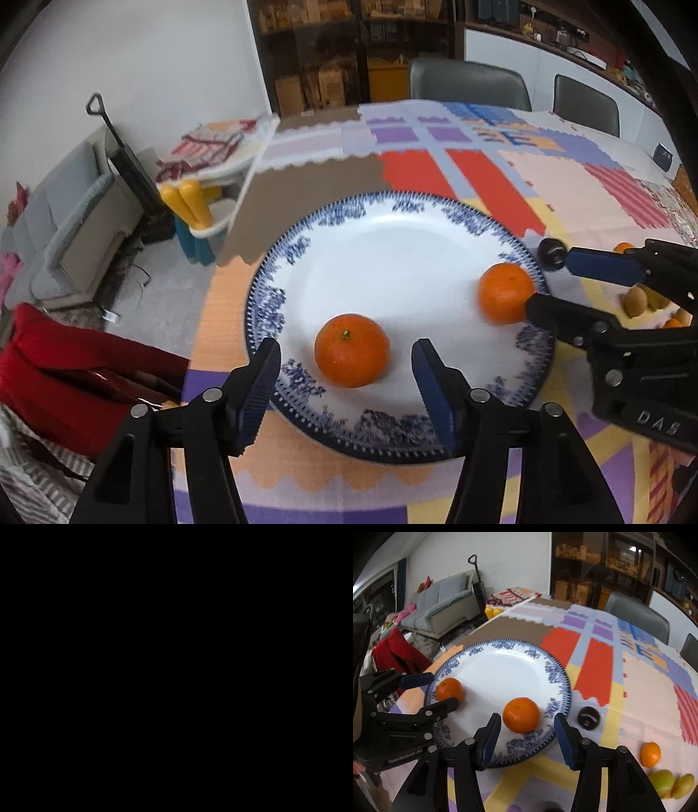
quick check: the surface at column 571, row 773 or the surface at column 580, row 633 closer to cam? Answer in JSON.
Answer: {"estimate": "surface at column 571, row 773"}
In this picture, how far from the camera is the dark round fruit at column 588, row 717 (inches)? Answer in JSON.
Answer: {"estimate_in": 5.4}
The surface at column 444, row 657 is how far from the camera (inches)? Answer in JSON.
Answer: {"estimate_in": 9.4}
